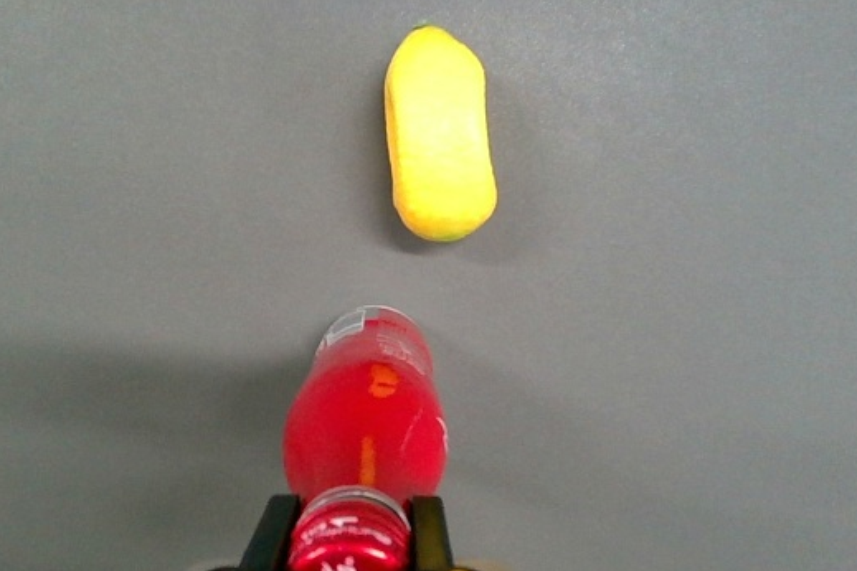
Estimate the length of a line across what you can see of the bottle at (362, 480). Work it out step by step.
Real size ≈ 4.2 cm
Opposite edges: (288, 480), (440, 480)
Apparent size = 440 − 288 = 152 px
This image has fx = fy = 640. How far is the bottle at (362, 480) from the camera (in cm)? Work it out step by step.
Distance = focal length × real size / apparent size = 640 × 4.2 / 152 = 17.7 cm
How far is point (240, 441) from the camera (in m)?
0.311
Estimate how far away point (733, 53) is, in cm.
28.4
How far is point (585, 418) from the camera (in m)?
0.314
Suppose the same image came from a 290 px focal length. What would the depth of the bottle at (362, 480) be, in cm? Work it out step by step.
Distance = focal length × real size / apparent size = 290 × 4.2 / 152 = 8.0 cm
